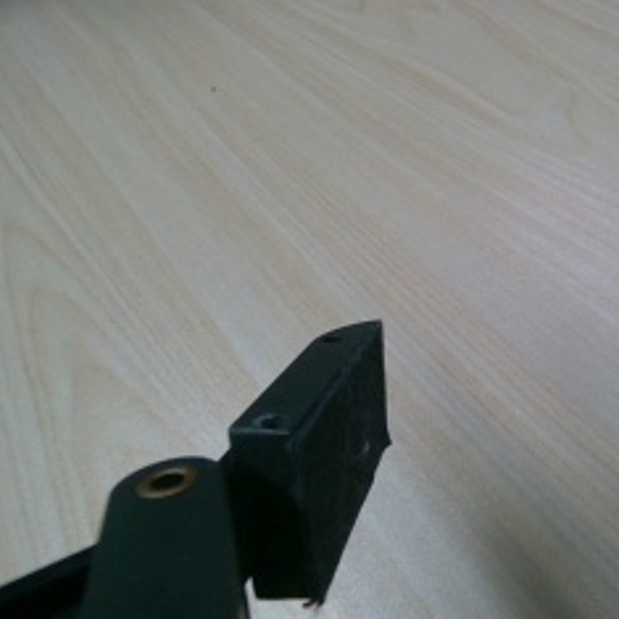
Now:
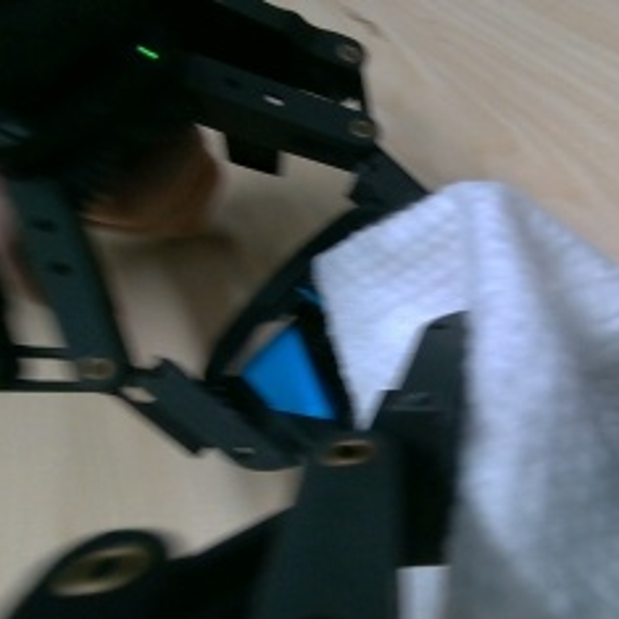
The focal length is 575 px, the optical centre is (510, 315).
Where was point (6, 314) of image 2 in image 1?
moved
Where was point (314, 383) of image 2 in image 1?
moved
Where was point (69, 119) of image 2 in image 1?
moved
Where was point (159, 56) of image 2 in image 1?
moved
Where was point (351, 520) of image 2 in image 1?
on the gripper
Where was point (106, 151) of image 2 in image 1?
moved
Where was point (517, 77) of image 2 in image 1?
out of view
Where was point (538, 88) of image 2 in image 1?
out of view
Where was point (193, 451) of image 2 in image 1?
moved
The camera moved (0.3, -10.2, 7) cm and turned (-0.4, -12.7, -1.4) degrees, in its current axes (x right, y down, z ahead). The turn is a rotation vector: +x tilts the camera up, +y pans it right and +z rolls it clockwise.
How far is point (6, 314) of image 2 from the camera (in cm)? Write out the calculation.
Match in image 1: it moved, so can't triangulate
Depth by eye ~ 12.8 cm
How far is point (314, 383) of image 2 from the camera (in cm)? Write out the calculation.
Match in image 1: it moved, so can't triangulate
Depth by eye ~ 13.9 cm
